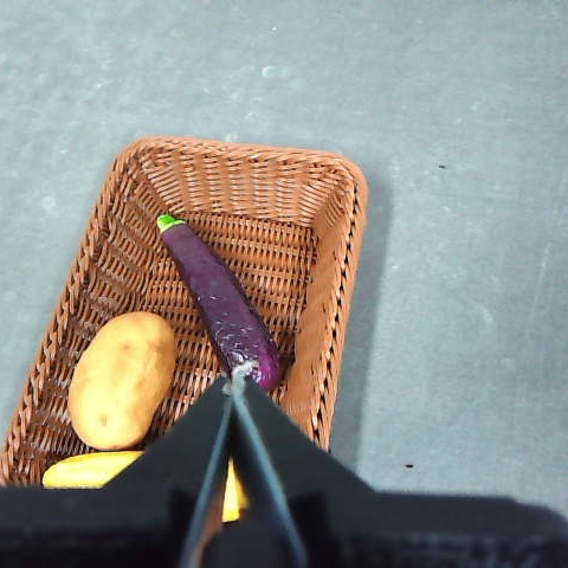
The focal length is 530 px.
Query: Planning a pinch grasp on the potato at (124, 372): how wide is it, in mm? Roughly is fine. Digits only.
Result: 57
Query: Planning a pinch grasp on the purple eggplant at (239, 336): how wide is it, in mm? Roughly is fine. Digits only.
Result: 33
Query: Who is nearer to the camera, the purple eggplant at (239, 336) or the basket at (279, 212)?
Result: purple eggplant
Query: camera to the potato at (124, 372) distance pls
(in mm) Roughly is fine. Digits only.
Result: 331
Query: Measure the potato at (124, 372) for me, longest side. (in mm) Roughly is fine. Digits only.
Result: 90
